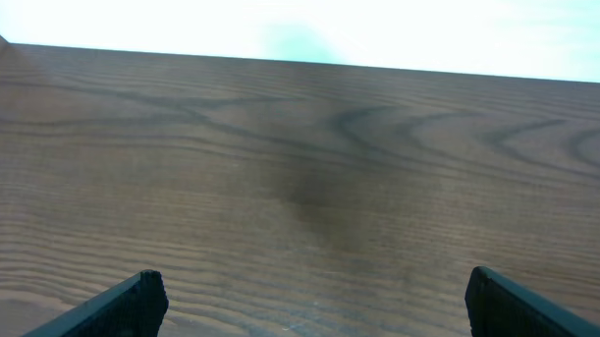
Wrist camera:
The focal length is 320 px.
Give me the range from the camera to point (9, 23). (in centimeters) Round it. Estimated at 48 cm.
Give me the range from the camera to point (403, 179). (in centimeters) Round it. Estimated at 38 cm.
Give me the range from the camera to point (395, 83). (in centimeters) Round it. Estimated at 44 cm.
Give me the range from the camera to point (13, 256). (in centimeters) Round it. Estimated at 37 cm.
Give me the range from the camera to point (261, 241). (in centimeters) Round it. Estimated at 36 cm.
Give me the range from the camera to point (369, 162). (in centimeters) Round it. Estimated at 39 cm.
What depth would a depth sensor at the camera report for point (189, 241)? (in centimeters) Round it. Looks like 36 cm.
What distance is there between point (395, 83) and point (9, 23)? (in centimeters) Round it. About 57 cm.
